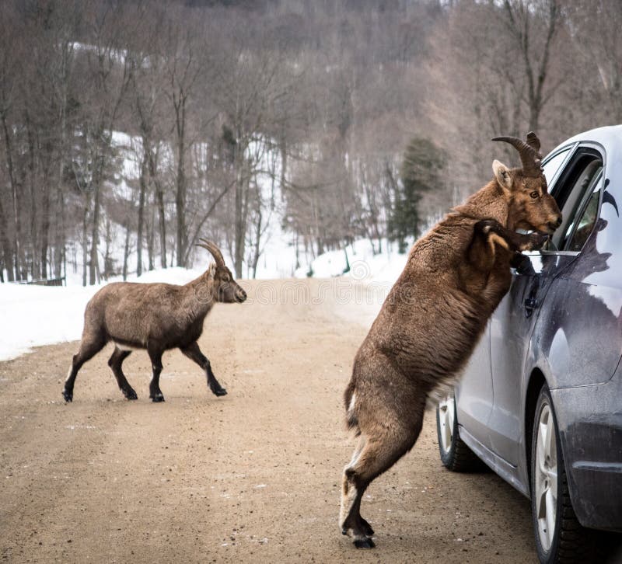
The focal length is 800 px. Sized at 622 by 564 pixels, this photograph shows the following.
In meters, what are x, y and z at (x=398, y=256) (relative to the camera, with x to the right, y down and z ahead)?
(6.23, -1.80, 57.31)

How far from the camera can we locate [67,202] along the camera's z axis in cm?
5562

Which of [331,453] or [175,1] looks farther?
[175,1]

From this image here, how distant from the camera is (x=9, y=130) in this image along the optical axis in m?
47.2

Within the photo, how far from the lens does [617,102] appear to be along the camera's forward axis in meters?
30.6

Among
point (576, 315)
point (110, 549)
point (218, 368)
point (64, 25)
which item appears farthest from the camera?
point (64, 25)

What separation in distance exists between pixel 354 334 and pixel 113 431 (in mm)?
8793

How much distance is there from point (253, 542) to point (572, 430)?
2217mm

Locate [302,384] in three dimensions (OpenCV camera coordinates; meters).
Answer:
(-0.12, 1.39, 10.88)

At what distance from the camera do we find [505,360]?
189 inches

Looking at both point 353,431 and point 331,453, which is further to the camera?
point 331,453

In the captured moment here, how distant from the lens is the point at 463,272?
482 centimetres

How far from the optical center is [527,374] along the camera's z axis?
4.17 meters

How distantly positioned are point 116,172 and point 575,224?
6037cm

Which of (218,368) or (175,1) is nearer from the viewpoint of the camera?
(218,368)

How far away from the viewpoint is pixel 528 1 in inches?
1258

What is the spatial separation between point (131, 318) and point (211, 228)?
66.3 m

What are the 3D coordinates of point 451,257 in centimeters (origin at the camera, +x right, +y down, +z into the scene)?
(85, -15, 486)

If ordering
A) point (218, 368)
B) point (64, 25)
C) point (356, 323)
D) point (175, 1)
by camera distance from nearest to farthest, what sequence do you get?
point (218, 368) → point (356, 323) → point (64, 25) → point (175, 1)

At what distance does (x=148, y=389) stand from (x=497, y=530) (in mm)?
6864

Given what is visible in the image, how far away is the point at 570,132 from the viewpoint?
119 feet

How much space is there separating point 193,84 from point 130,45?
200 inches

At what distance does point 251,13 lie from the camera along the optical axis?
62.1 m
